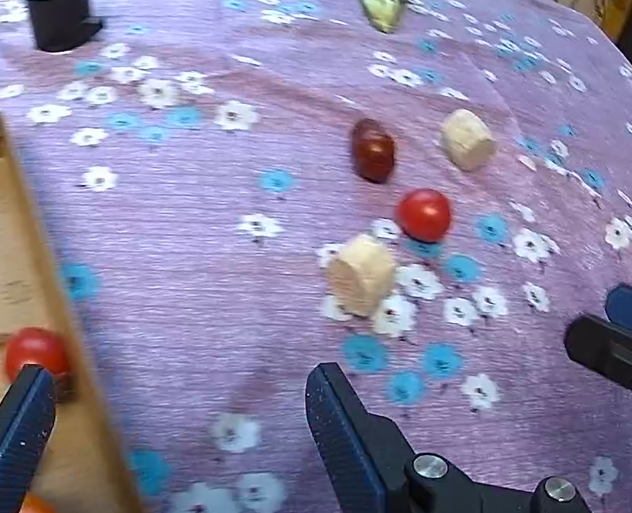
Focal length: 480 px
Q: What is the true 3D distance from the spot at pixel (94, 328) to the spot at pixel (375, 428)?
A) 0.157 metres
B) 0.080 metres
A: A)
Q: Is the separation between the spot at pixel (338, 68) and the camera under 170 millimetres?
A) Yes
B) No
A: B)
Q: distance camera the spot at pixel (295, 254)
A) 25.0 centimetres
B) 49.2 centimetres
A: A)
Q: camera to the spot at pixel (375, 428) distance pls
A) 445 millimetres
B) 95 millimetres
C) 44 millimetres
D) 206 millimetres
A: B)
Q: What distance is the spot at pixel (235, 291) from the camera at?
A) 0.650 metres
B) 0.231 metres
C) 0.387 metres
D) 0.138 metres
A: B)
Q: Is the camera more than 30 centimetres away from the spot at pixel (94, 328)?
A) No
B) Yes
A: A)
